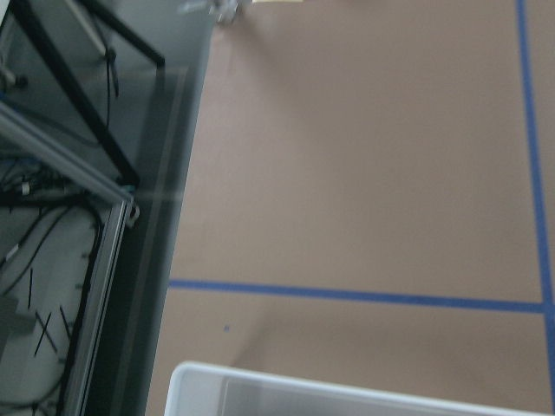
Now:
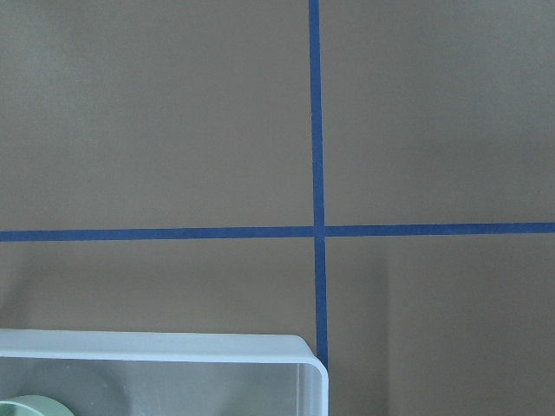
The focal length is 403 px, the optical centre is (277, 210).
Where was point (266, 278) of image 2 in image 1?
[495, 351]
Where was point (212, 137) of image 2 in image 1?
[436, 215]
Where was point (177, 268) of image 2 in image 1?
[404, 331]
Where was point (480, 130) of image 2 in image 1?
out of view
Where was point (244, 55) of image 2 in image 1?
[464, 149]
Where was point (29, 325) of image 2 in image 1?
[263, 370]
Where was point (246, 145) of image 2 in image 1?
[469, 223]
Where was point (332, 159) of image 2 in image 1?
out of view
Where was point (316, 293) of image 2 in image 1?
[551, 371]
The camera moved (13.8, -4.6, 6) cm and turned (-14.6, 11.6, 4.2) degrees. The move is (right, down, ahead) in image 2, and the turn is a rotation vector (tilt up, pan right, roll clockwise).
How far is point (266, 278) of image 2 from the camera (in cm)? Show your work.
In image 1: (495, 351)
Lens distortion: small
Without the rotation = (495, 351) rotated by (14.6, -11.6, -4.2) degrees = (396, 225)
Disparity in x = 396 − 266 = 130 px
Pixels from centre = 396 − 277 = 119 px
Depth = (focal length × move right − pixels from centre × move ahead) ÷ disparity = (403 × 13.8 − 119 × 6) ÷ 130 = (5561.4 − 714) ÷ 130 = 4847.4 ÷ 130 = 37.3 cm
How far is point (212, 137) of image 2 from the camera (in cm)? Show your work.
In image 1: (436, 215)
Lens distortion: small
Without the rotation = (436, 215) rotated by (14.6, -11.6, -4.2) degrees = (347, 104)
Disparity in x = 347 − 212 = 135 px
Pixels from centre = 347 − 277 = 70 px
Depth = (focal length × move right − pixels from centre × move ahead) ÷ disparity = (403 × 13.8 − 70 × 6) ÷ 135 = (5561.4 − 420) ÷ 135 = 5141.4 ÷ 135 = 38.1 cm
